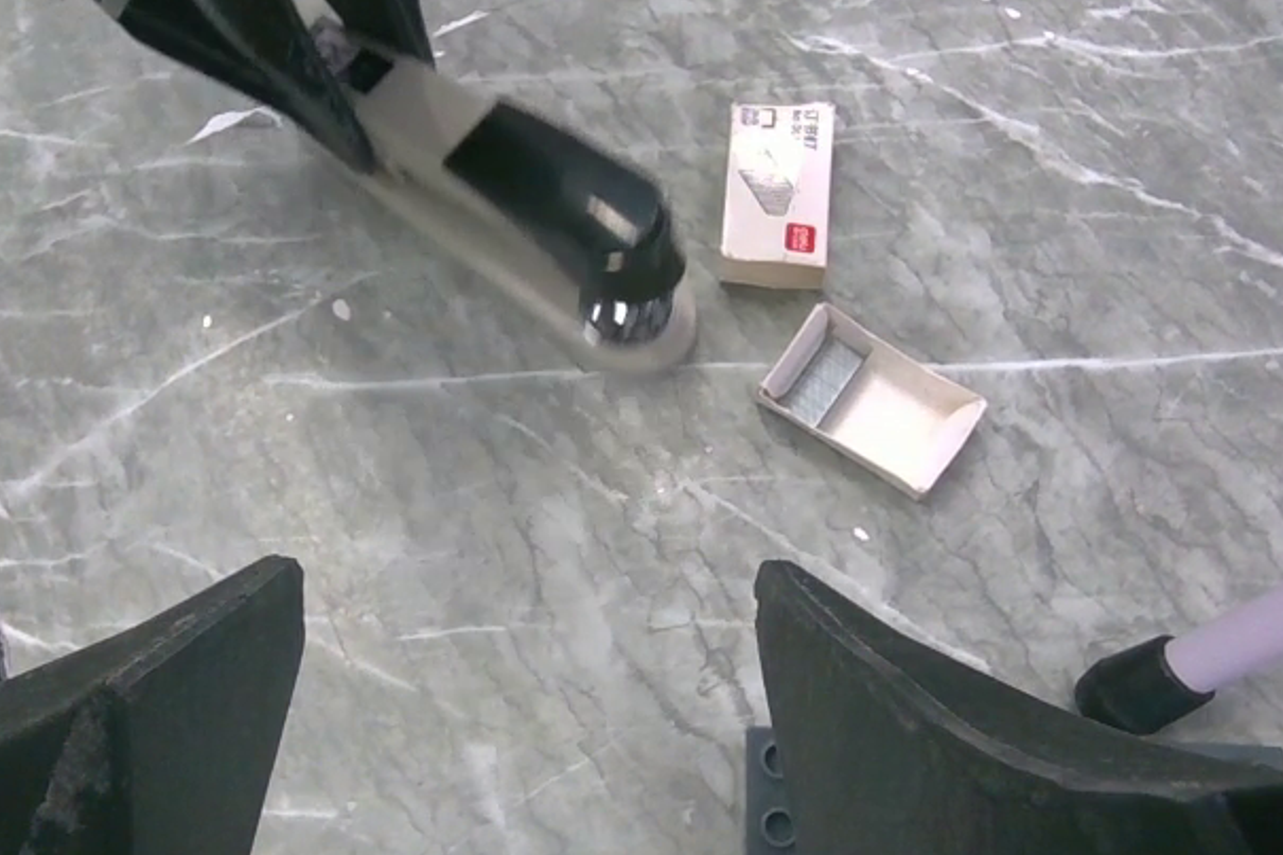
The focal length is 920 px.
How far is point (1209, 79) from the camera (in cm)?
27.3
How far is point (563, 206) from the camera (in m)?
0.228
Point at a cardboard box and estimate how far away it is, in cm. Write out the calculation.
Location: (777, 170)
Edge pixels: (771, 287), (781, 105)
Size in the image = sqrt((781 - 771)^2 + (287 - 105)^2) = 182 px
Actual size ≈ 5.5 cm
Depth = focal length * actual size / size in the image = 920 * 5.5 / 182 = 27.8 cm
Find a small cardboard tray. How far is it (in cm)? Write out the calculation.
Location: (845, 387)
Edge pixels: (787, 349), (957, 453)
Size in the image = sqrt((957 - 787)^2 + (453 - 349)^2) = 199 px
Actual size ≈ 5.3 cm
Depth = focal length * actual size / size in the image = 920 * 5.3 / 199 = 24.5 cm
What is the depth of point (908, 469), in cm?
25.2
